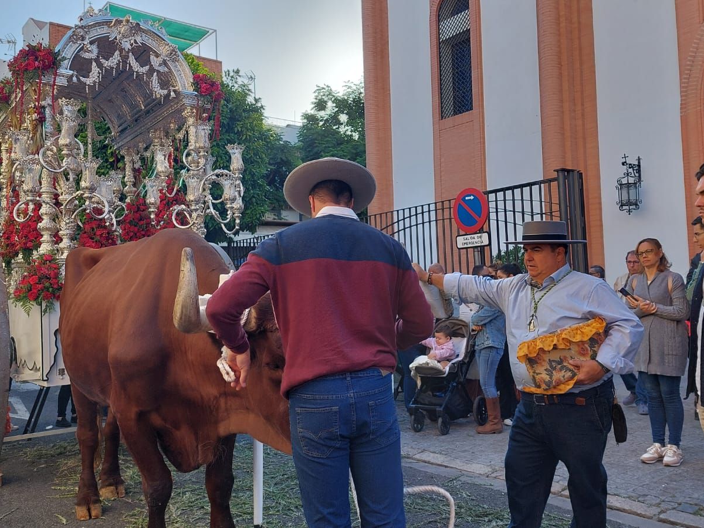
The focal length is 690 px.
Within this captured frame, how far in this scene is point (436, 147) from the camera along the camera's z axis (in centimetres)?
1528

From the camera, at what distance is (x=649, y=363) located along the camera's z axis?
5454mm

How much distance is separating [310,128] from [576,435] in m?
26.0

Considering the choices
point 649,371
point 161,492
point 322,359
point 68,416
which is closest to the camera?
point 322,359

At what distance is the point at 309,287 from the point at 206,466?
6.22 ft

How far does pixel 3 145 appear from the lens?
786 cm

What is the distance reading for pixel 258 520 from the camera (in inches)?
137

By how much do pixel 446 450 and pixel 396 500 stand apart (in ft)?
13.0

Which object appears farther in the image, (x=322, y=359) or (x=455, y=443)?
(x=455, y=443)

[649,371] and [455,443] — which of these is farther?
[455,443]

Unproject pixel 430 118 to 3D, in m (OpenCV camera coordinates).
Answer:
(1.78, -3.28, 15.47)

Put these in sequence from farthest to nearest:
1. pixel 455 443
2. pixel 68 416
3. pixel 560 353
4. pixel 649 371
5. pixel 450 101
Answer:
pixel 450 101
pixel 68 416
pixel 455 443
pixel 649 371
pixel 560 353

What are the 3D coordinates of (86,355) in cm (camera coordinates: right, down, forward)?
(-175, 60, 457)

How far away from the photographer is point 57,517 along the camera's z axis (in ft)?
15.2

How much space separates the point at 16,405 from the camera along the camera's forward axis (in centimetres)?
966

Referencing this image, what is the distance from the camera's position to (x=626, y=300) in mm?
5582

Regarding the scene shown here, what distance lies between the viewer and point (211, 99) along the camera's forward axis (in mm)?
6908

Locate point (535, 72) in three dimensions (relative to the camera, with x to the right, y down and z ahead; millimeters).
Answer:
(3521, -3677, 13120)

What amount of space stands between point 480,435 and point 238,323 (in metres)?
4.97

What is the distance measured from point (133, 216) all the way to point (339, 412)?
18.1ft

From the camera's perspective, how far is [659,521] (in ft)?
13.7

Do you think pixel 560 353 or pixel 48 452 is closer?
pixel 560 353

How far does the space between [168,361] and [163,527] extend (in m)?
0.96
